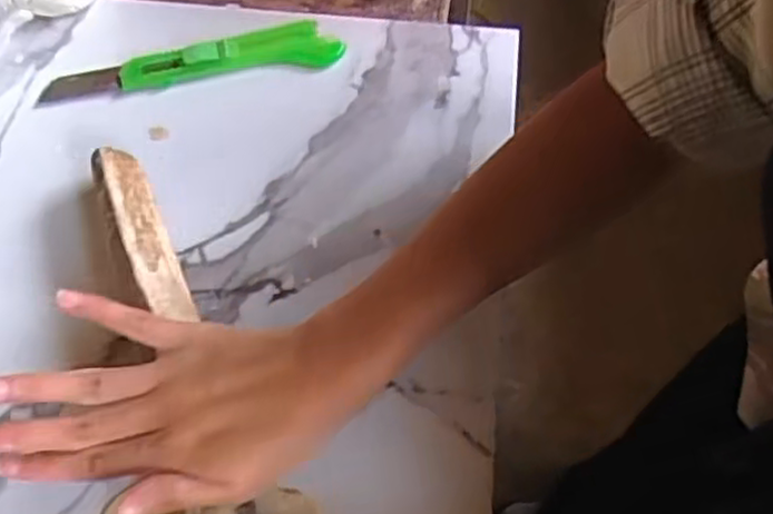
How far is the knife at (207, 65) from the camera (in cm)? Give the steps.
Edges: (49, 83), (345, 44)
True size across the line of sight ≈ 19.2 cm
Size in pixels = √((345 - 49)² + (83 - 44)²) = 299 px
Focal length ≈ 800 px
Depth = focal length · true size / size in pixels = 800 · 19.2 / 299 = 51.4 cm
